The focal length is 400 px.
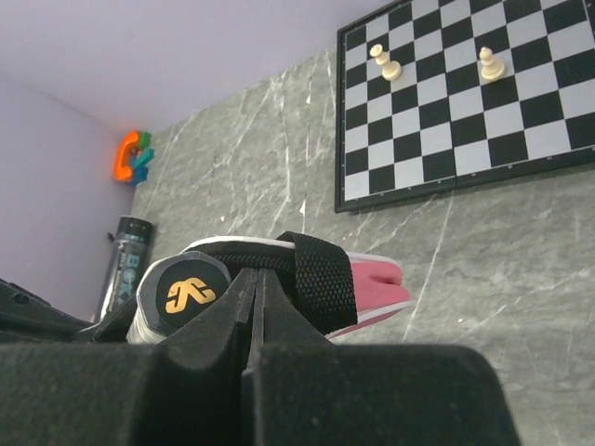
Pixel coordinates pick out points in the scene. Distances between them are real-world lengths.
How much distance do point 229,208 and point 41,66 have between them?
48.7 cm

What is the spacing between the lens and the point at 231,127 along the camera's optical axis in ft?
2.569

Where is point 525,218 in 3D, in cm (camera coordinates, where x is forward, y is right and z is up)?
(42.9, 23.5, 0.4)

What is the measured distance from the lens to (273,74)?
29.74 inches

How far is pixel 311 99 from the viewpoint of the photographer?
2.204ft

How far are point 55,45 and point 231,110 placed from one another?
342 millimetres

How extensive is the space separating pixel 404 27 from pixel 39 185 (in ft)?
2.489

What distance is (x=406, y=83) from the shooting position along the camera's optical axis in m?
0.542

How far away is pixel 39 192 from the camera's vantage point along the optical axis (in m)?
0.809

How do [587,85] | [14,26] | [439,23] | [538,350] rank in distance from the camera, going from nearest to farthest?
1. [538,350]
2. [587,85]
3. [439,23]
4. [14,26]

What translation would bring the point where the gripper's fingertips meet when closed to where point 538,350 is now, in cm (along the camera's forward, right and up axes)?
(24.0, 23.9, -10.1)

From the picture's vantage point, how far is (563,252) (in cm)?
40.1

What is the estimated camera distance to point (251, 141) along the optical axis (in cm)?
73.2

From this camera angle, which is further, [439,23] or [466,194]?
[439,23]

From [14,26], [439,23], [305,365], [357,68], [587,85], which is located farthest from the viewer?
[14,26]

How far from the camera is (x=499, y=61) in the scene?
18.11 inches

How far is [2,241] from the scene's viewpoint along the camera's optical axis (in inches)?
29.09

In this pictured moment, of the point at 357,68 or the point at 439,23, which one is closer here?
the point at 439,23

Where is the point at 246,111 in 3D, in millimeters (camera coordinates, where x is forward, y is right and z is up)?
(770, -99, 213)

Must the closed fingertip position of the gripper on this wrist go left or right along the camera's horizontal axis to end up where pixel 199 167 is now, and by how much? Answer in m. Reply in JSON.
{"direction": "left", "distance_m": 0.185}

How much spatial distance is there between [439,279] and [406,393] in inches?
18.05

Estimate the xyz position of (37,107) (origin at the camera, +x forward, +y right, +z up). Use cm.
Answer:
(83.3, -56.3, 25.0)

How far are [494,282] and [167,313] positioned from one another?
392mm

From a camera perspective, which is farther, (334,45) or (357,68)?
(334,45)

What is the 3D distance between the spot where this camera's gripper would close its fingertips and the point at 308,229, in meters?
0.446

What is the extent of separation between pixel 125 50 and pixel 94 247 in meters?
0.437

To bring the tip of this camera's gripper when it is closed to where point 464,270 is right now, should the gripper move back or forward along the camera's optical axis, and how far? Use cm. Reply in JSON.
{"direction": "forward", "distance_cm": 30.1}
